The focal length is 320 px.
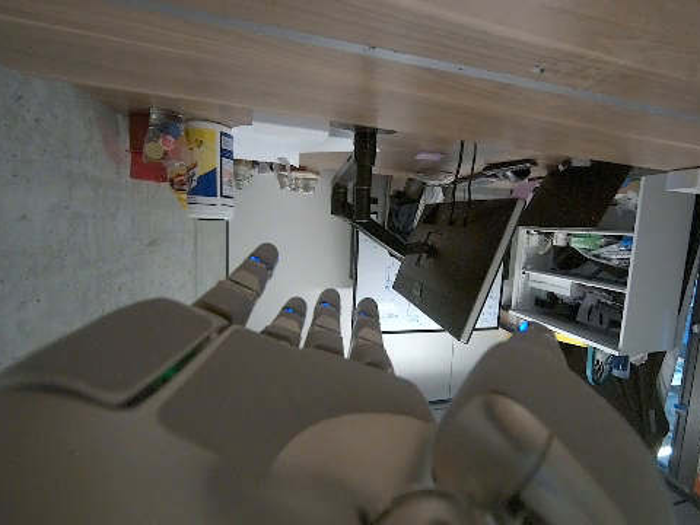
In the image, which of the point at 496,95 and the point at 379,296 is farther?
the point at 379,296

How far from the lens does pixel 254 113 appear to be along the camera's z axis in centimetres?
59.8

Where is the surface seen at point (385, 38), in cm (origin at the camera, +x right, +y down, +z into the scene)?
(3.8, -20.6, 32.5)

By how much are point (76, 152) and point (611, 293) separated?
243.2 centimetres

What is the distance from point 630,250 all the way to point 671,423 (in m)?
1.131

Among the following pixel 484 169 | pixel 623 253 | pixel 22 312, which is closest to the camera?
pixel 22 312

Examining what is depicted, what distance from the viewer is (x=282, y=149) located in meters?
1.038

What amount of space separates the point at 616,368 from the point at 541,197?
1579mm

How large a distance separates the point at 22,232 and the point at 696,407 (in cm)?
290.1

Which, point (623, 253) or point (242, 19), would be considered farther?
point (623, 253)

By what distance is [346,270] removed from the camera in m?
2.323

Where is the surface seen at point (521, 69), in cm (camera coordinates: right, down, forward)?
(19.5, -20.2, 34.9)

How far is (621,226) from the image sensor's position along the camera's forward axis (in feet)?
6.008

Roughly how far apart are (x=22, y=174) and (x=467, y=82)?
0.651 m

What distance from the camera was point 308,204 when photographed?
7.373ft

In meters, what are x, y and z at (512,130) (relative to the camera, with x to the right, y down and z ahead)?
(0.300, -0.224, 0.565)

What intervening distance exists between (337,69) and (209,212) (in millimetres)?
546

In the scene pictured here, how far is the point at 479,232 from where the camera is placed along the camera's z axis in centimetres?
87.1

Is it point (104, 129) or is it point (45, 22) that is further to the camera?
point (104, 129)

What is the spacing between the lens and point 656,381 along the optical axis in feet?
6.000

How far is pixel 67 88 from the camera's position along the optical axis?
2.109 ft

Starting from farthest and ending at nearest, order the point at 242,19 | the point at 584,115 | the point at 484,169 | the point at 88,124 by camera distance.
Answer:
the point at 484,169 > the point at 88,124 > the point at 584,115 > the point at 242,19

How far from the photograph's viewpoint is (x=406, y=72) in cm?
38.6
